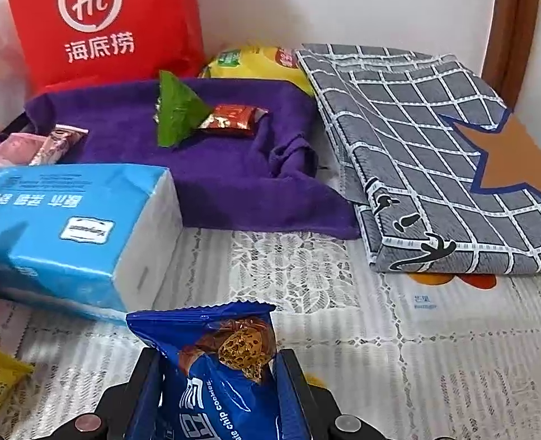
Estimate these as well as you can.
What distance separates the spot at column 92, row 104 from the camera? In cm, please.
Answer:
37.5 centimeters
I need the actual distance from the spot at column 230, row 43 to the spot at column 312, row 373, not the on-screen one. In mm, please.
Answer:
446 millimeters
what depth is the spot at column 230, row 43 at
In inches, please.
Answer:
17.7 inches
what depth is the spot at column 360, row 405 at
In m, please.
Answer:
0.150 meters
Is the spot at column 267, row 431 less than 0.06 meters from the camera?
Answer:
Nope
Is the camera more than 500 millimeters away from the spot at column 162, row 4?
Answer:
Nope
